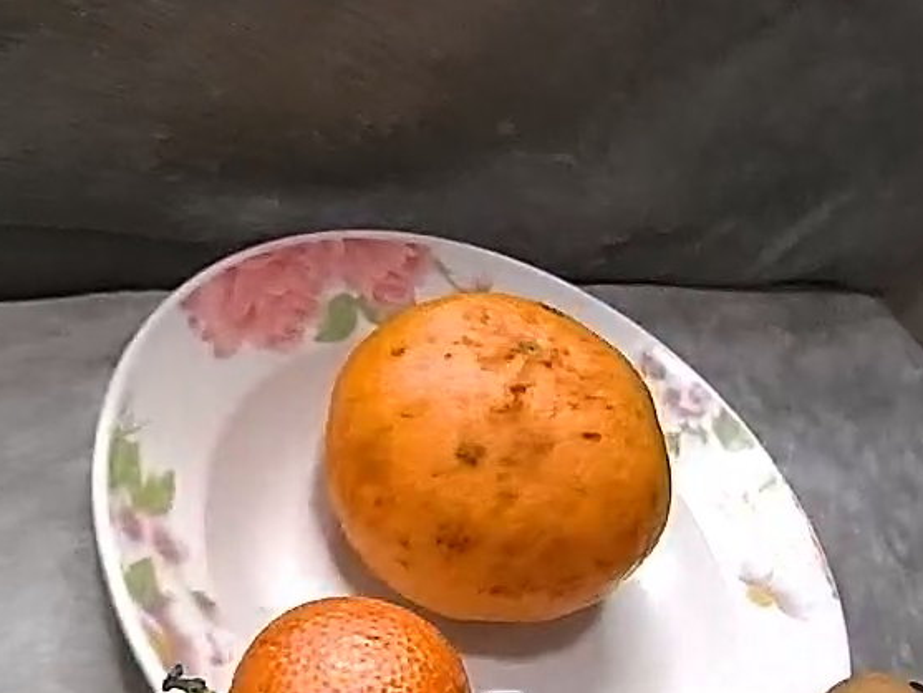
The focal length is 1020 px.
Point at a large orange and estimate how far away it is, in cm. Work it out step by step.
Pixel: (494, 448)
Opposite edges: (323, 456), (666, 456)
Apparent size = 666 - 323 = 343 px
Physical size ≈ 6.9 cm
Depth = focal length · physical size / apparent size = 1020 · 6.9 / 343 = 20.5 cm
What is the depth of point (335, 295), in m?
0.248
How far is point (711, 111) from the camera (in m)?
0.292
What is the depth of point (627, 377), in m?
0.204
